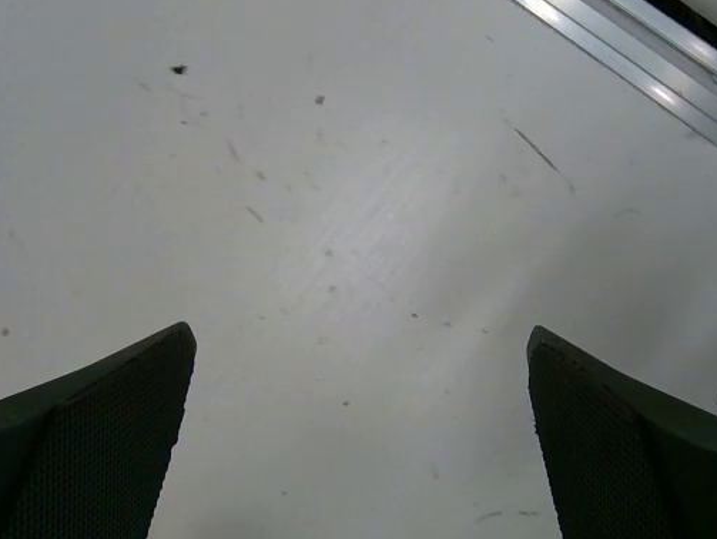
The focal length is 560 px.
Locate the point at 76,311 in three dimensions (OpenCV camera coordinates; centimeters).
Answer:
(-20.2, 3.0, 40.6)

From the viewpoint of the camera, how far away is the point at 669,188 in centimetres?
27.9

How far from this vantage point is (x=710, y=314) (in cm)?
27.6

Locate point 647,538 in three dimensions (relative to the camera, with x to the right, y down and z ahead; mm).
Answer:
(43, 40, 80)

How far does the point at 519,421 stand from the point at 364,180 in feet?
0.54

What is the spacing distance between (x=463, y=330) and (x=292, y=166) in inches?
5.65

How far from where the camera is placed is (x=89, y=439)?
0.10 m

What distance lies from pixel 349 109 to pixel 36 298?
0.894ft

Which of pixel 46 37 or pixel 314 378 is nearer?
pixel 314 378

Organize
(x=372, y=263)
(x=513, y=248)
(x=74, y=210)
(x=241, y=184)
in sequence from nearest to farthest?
(x=513, y=248)
(x=372, y=263)
(x=241, y=184)
(x=74, y=210)

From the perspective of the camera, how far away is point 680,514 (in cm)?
7.1

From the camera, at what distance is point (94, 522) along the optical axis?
0.10 meters

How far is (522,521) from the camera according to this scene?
0.31 metres

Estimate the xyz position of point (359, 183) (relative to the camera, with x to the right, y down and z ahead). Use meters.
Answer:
(0.001, -0.051, 0.333)

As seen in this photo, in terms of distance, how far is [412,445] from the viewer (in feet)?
1.08

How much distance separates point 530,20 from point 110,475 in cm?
29.4

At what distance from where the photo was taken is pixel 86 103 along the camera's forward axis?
39.5 centimetres

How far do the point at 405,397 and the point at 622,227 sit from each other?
0.504 ft

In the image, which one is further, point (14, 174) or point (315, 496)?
point (14, 174)

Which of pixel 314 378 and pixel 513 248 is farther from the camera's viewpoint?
pixel 314 378

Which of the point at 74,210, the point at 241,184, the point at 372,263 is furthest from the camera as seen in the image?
the point at 74,210

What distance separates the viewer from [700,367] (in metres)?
0.28

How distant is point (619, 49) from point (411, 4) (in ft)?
0.38
